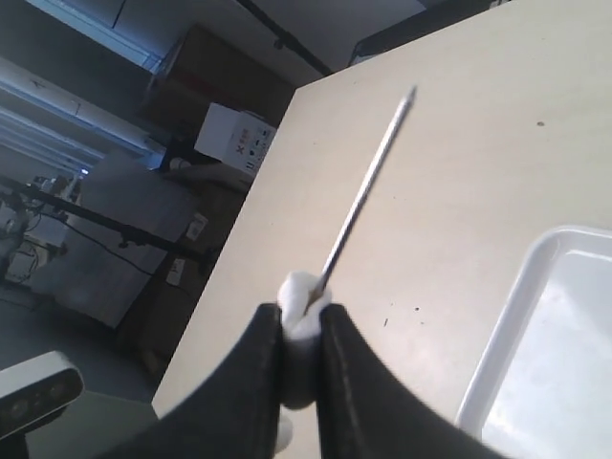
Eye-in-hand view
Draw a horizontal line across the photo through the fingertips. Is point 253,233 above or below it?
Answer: In the photo, point 253,233 is above the fingertips.
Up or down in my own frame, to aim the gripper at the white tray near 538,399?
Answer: The gripper should go down.
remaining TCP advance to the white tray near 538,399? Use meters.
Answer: I'd say 0.158 meters.
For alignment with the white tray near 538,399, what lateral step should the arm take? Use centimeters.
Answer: 16.4 centimeters to the right, roughly.
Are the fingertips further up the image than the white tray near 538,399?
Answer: Yes.
